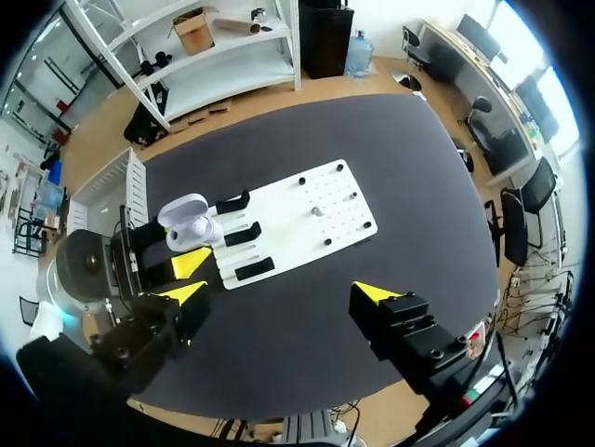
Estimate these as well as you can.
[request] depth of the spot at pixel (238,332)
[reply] 12.2 inches.
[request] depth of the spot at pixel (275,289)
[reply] 12.9 inches.
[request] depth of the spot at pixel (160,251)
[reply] 14.0 inches.
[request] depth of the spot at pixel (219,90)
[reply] 48.9 inches.
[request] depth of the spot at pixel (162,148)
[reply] 52.3 inches.
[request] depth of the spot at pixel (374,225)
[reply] 13.3 inches.
